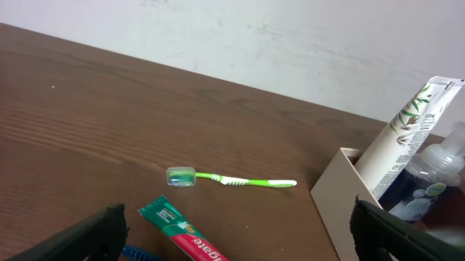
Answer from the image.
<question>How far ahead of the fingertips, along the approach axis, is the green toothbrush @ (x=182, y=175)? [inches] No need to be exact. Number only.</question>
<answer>7</answer>
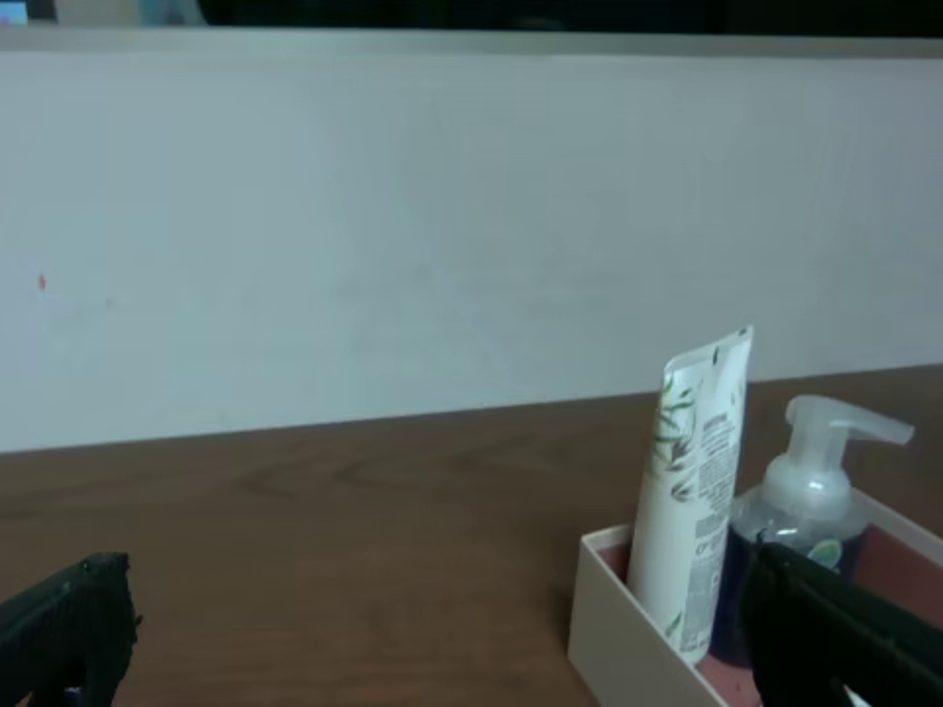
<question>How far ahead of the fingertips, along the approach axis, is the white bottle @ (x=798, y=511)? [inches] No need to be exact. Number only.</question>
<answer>8</answer>
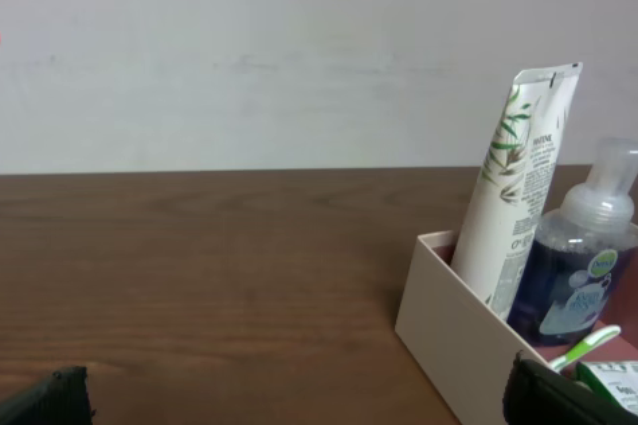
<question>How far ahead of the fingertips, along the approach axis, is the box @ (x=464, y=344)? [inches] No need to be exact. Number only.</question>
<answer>6</answer>
